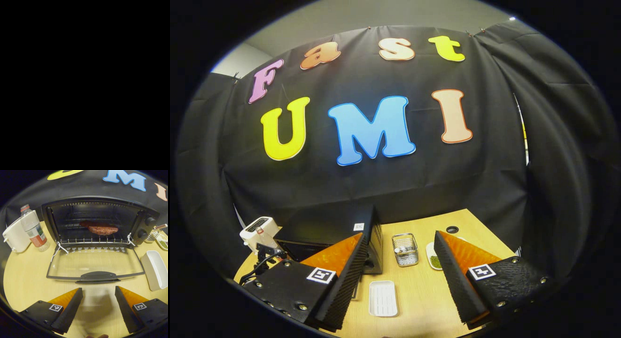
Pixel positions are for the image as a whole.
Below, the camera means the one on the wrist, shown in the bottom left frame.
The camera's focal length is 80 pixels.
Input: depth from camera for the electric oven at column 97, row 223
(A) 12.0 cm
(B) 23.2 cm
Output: (B)
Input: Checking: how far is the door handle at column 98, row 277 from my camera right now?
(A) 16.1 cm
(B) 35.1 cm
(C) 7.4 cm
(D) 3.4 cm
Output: (A)
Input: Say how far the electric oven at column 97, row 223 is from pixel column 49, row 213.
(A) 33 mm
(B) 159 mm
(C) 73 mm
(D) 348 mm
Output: (B)
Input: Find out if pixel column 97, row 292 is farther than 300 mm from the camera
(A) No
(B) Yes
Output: (A)
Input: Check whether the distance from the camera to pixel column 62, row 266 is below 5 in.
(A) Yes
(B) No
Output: (B)
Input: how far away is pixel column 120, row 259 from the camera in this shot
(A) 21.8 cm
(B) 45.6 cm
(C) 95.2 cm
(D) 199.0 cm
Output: (A)
